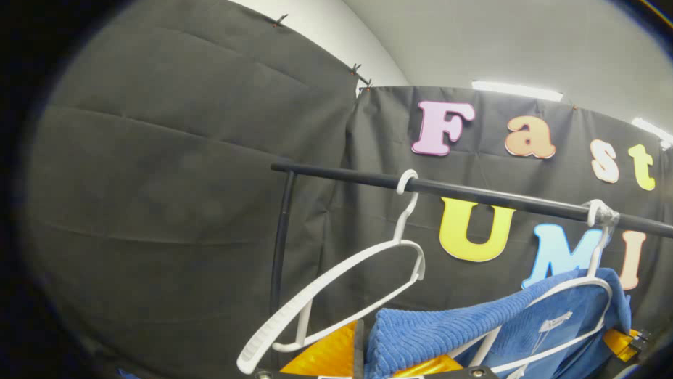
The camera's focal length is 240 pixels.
* **depth to the point at 420,38:** 1906 mm
* **distance camera to the black cloth wall at 181,189:** 655 mm
* **lens-to-black upright post at 279,240 distance:** 425 mm
* **sensor-to-point at 372,115 distance:** 1180 mm
* **measured depth of the point at 278,241:** 426 mm
